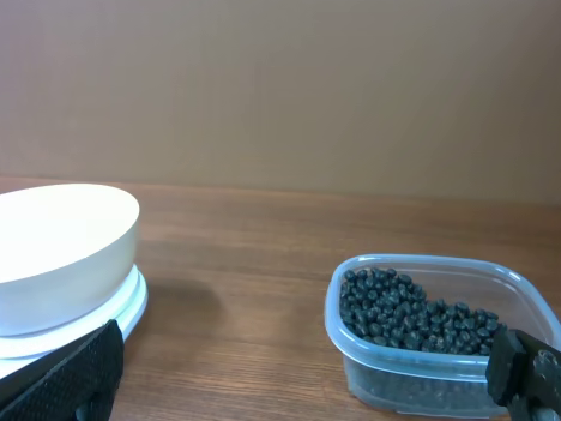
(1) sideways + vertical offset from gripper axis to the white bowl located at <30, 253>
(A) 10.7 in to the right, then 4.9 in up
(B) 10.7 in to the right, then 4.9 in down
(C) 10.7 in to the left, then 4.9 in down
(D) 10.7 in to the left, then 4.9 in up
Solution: C
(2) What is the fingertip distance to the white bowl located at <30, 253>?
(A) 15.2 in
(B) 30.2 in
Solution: A
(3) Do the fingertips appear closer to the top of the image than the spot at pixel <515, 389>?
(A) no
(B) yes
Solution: B
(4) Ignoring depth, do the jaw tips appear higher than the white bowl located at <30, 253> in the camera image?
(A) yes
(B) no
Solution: B
